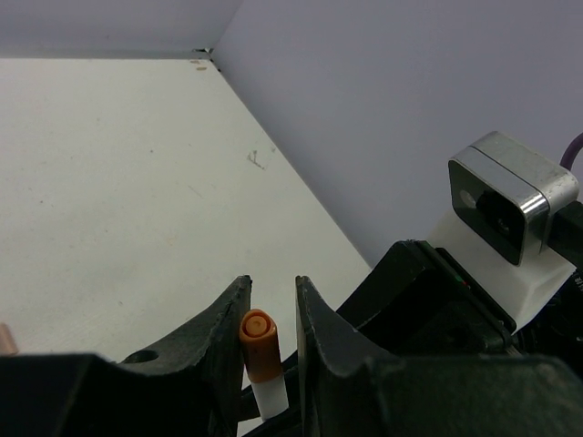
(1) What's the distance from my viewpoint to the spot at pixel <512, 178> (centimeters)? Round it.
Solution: Approximately 13 centimeters.
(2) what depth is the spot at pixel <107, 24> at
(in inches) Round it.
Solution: I'd estimate 23 inches.
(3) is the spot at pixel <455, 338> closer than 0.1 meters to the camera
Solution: no
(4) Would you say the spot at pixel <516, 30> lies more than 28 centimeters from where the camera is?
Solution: yes
